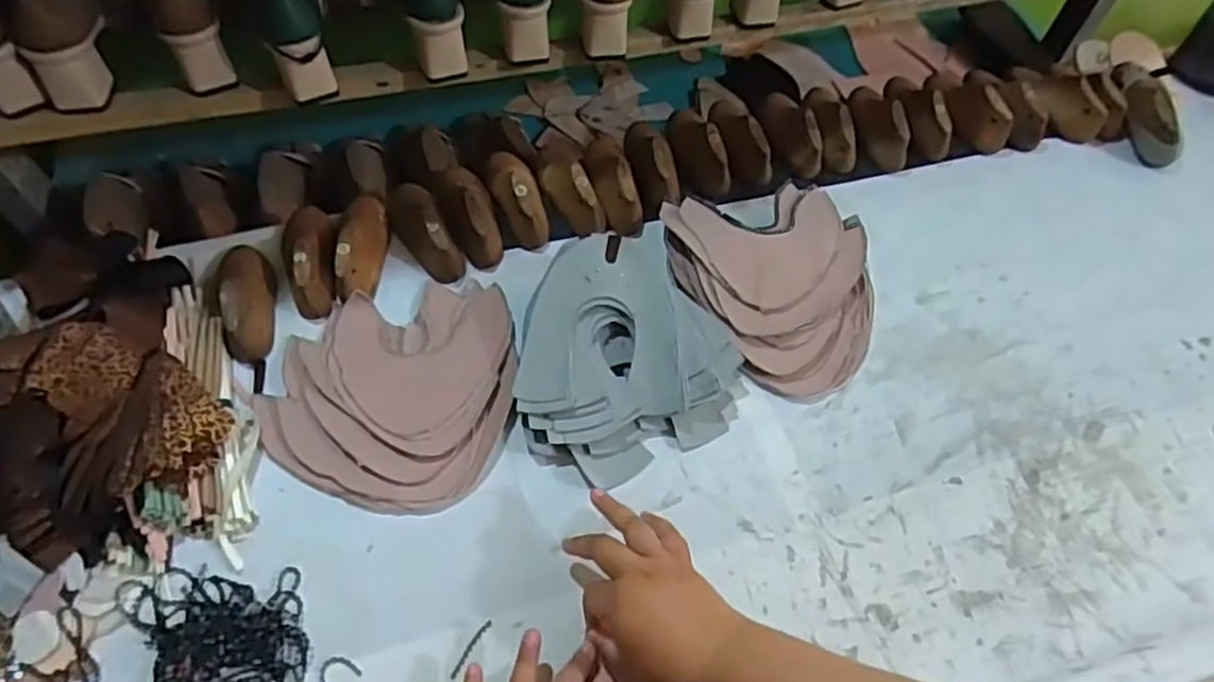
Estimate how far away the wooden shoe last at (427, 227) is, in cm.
76.4
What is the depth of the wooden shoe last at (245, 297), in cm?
71.3
